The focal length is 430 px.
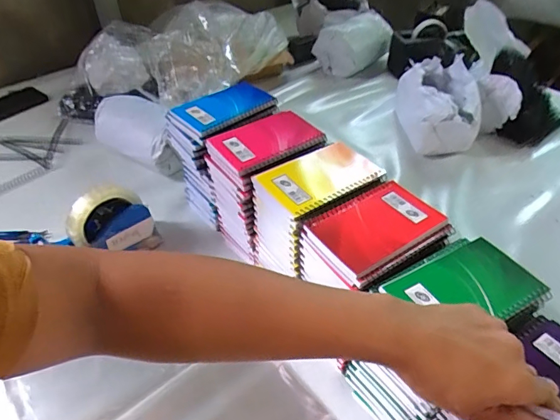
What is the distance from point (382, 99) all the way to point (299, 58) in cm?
27.4

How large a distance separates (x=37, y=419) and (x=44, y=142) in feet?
1.863

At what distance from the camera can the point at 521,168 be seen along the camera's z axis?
2.621 feet

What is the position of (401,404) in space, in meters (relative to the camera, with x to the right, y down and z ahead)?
(0.123, 0.196, 0.436)

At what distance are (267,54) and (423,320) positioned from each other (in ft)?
2.806

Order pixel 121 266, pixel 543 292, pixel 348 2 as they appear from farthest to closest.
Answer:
pixel 348 2 → pixel 543 292 → pixel 121 266

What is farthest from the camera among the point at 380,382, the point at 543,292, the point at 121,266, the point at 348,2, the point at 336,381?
the point at 348,2

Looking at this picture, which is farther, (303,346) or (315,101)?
(315,101)

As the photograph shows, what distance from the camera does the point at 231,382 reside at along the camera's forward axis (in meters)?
0.497

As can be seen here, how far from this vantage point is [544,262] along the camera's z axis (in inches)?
24.88

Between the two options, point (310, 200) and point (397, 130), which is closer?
point (310, 200)

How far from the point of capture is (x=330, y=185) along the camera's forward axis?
1.597 ft

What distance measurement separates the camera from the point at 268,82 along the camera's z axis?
1.078 meters

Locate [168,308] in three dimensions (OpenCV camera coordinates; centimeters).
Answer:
(-7.1, 6.2, 27.2)

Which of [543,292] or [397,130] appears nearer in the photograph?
[543,292]

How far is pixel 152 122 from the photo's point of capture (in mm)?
734

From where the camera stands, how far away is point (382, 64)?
1.114 m

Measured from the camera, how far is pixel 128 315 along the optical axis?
0.886 ft

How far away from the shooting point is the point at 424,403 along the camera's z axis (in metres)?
0.406

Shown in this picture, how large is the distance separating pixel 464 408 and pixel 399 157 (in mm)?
613

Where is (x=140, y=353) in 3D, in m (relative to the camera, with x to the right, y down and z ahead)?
(-0.093, 0.096, 0.287)

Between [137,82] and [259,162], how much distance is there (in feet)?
1.607

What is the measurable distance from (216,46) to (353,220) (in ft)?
1.841
